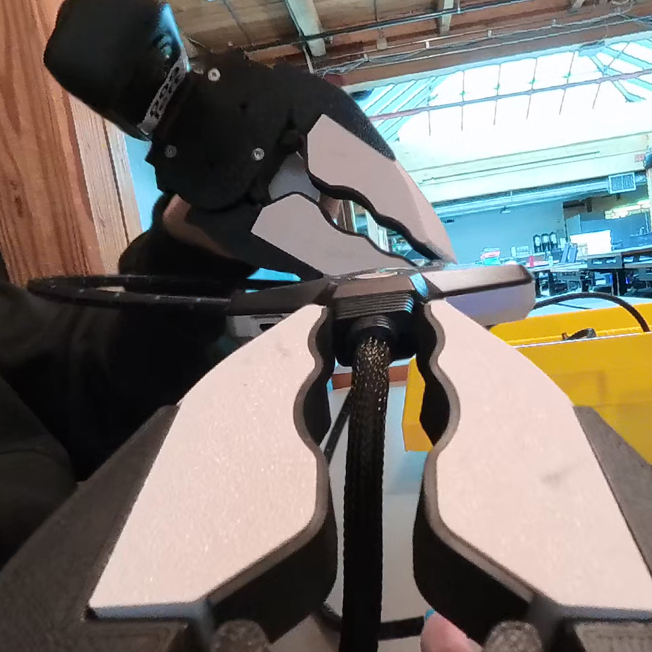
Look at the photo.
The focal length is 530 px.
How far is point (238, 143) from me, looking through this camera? I'd say 255 mm.
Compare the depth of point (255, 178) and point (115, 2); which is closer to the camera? I'd say point (115, 2).
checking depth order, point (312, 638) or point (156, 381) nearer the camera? Point (312, 638) is nearer the lens.
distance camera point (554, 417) Roughly 88 mm from the viewpoint.
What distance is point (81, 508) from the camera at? Point (81, 508) sits about 78 mm away.
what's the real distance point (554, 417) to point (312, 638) My estimate is 215 mm.
